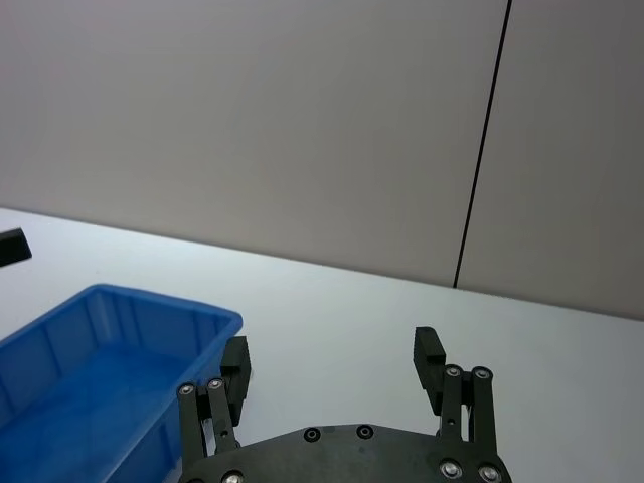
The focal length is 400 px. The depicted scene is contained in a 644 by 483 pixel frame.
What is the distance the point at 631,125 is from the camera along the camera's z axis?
431 millimetres

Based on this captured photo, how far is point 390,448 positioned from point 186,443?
0.061 m

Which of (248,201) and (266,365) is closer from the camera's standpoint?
(266,365)

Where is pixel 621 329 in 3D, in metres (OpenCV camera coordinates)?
(0.370, 0.108, 0.482)

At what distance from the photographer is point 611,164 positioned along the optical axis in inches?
17.76

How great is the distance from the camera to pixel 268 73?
545 millimetres

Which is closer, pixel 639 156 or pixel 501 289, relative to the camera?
pixel 639 156

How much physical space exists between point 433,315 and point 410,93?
0.929ft

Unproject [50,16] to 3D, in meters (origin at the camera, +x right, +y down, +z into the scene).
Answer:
(-0.411, -0.345, 0.601)

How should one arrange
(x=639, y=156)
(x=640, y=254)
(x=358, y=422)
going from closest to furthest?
(x=358, y=422) → (x=639, y=156) → (x=640, y=254)

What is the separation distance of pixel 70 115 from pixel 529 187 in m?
0.715

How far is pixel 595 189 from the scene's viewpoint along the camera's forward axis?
1.531ft

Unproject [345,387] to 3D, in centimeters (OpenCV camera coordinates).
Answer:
(2.6, 14.5, 39.4)

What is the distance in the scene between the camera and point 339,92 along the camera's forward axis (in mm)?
524

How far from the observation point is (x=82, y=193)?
0.722m

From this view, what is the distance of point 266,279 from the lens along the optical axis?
582 millimetres

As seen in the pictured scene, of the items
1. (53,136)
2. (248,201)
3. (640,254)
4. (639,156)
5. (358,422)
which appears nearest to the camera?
(358,422)

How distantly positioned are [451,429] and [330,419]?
26.2 centimetres

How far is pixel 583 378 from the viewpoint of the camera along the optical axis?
0.408 m

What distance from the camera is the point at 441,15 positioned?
1.485ft

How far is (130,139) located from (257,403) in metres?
0.488

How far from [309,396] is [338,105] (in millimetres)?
366

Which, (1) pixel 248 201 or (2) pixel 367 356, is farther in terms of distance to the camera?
(1) pixel 248 201
